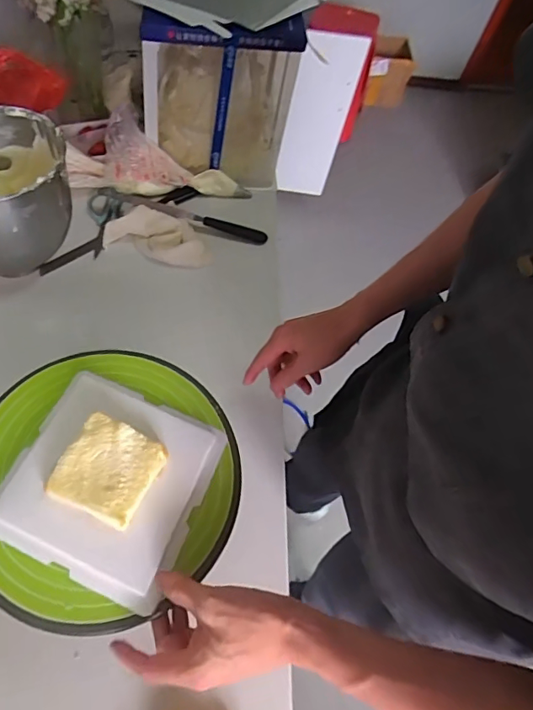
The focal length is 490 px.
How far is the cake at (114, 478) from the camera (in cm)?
49.4
